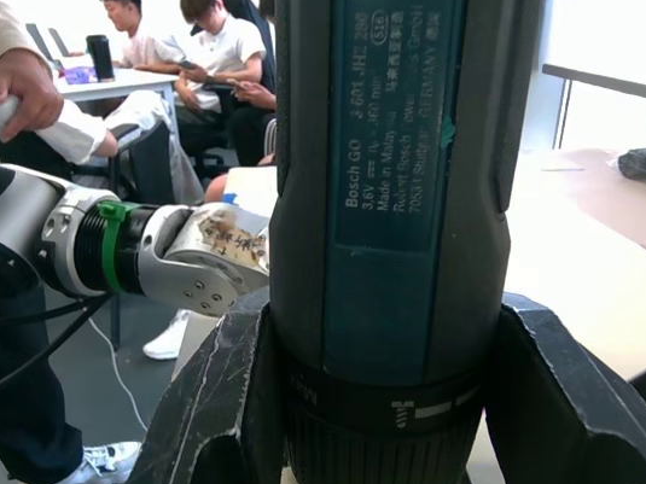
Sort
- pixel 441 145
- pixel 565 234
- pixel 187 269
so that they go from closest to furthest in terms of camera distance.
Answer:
pixel 441 145, pixel 187 269, pixel 565 234

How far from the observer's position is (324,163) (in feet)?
0.203

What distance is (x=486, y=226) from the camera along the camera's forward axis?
0.063m

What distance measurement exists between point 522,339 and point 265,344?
3.8 centimetres

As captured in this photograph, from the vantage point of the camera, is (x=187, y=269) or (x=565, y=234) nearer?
(x=187, y=269)

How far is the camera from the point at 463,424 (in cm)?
7.7

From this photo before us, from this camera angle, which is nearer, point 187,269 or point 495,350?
point 495,350

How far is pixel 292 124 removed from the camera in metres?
0.064

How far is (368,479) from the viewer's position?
0.078 m

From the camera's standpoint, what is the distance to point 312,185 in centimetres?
6.4

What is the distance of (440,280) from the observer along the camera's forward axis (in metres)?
0.063

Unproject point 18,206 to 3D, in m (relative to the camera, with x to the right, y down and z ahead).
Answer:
(-0.180, -0.021, 0.289)

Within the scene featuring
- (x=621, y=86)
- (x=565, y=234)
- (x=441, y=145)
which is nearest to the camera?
(x=441, y=145)

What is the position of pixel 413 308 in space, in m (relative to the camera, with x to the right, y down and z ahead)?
(0.012, 0.009, 0.064)

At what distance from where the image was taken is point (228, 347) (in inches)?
2.75

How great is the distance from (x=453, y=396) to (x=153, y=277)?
23.4cm

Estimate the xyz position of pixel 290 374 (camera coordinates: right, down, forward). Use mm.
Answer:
(-5, 22, 77)

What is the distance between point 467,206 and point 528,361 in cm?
2.4

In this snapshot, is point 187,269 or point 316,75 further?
point 187,269

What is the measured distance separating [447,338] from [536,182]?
0.592 m

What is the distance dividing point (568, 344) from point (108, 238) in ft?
0.886

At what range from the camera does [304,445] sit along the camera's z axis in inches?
3.23
